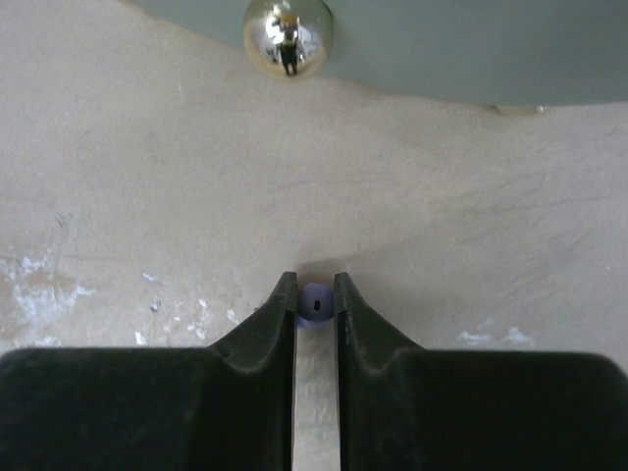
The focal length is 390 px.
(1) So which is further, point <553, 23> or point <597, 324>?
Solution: point <597, 324>
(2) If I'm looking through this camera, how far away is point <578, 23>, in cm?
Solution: 7.1
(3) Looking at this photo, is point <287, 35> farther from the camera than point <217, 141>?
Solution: No.
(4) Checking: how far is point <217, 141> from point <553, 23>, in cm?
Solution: 12.1
